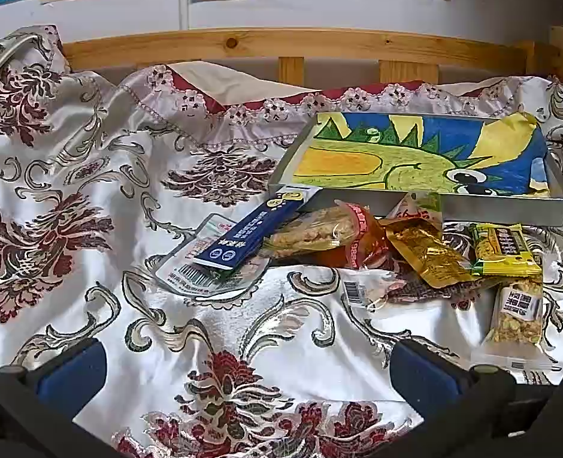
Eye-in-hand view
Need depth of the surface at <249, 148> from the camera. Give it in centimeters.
Around 70.0 centimeters.
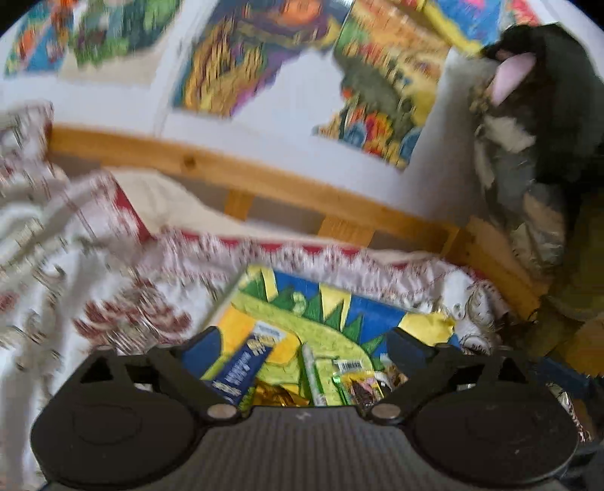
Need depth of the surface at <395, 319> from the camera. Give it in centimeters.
Around 42.8 centimeters.
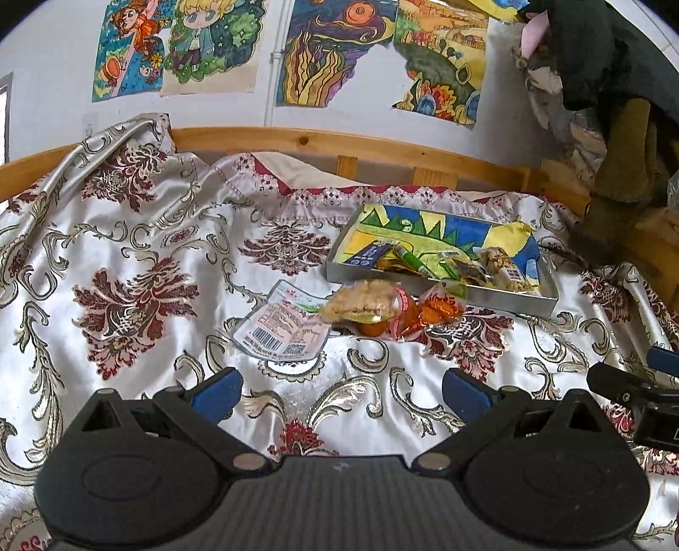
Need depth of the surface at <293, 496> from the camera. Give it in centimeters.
Around 4.9 centimeters.
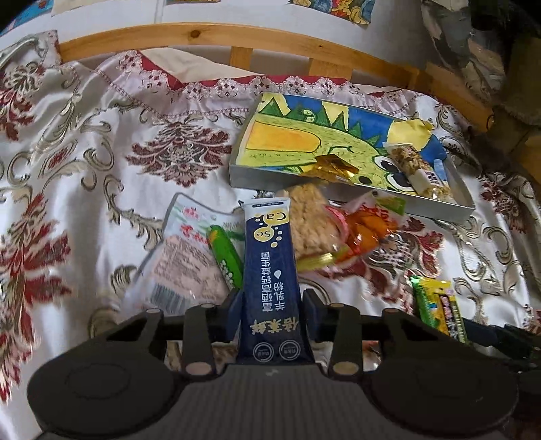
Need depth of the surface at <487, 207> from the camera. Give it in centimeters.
Around 31.6 centimeters.
